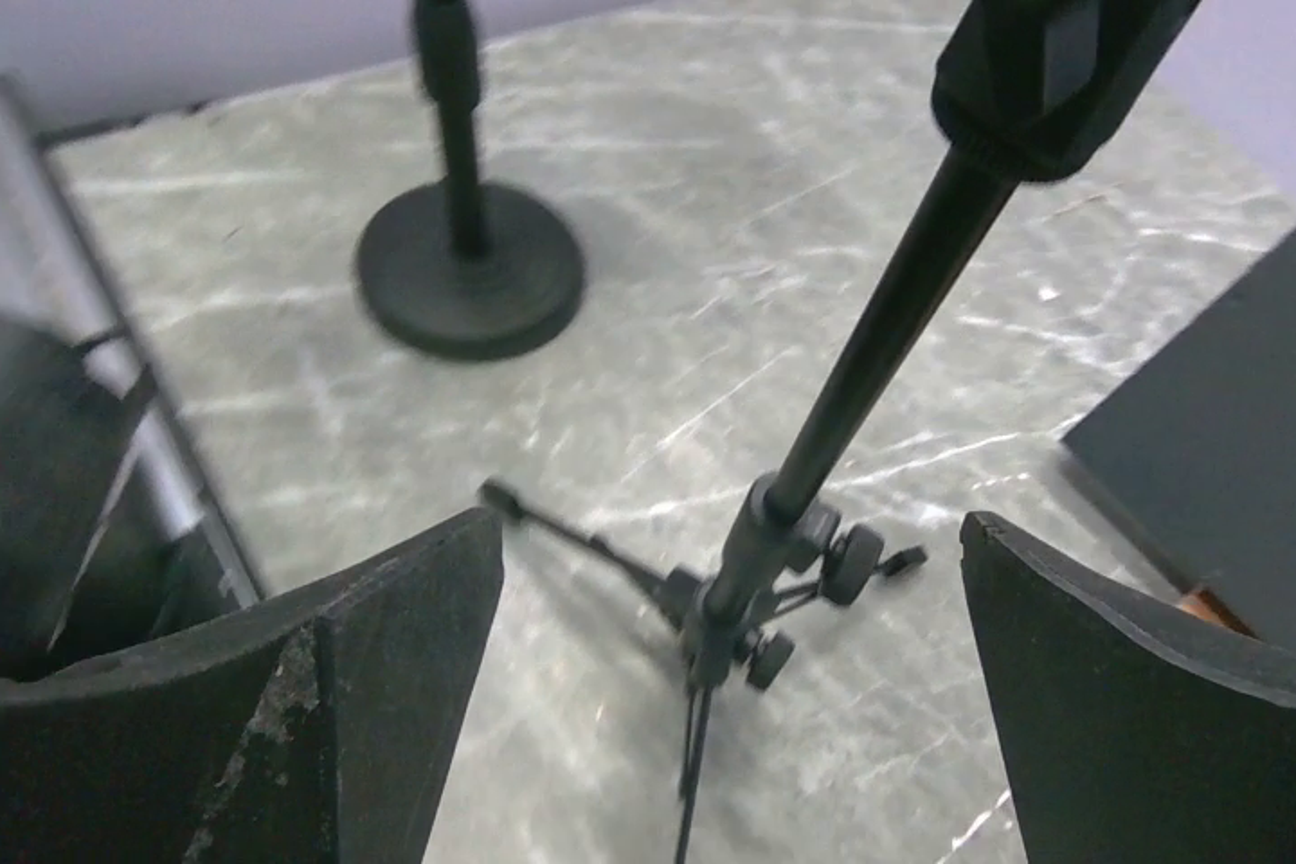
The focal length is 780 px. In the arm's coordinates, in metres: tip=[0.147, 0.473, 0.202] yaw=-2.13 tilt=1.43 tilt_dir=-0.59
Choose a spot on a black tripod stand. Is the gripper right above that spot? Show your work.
Black tripod stand: pixel (1048, 62)
Spot straight below the gripper: (655, 729)
Error right in the image ~ 0.017 m
Error up in the image ~ 0.007 m
Image right, in the arm's axes = (cos(yaw), sin(yaw)) = (cos(-2.13), sin(-2.13)) = (-0.531, -0.848)
Image up, in the arm's axes = (-sin(yaw), cos(yaw)) = (0.848, -0.531)
Move = error right * image right + error up * image up = 0.017 * (-0.531, -0.848) + 0.007 * (0.848, -0.531) = (-0.003, -0.018) m
Target = tip + move = (0.147, 0.473) + (-0.003, -0.018) = (0.144, 0.455) m
Distance to move = sqrt((-0.003)**2 + (-0.018)**2) = 0.018 m
Lined up (within 0.02 m)? 0.018 < 0.02, so yes
